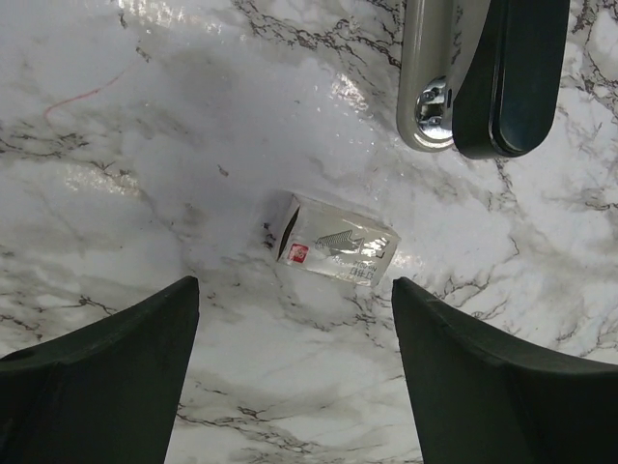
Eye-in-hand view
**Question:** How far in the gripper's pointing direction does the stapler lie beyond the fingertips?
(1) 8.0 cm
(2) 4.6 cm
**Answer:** 2

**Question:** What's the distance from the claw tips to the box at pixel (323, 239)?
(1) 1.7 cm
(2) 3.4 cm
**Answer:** 2

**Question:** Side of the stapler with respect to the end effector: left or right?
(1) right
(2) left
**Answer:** 1

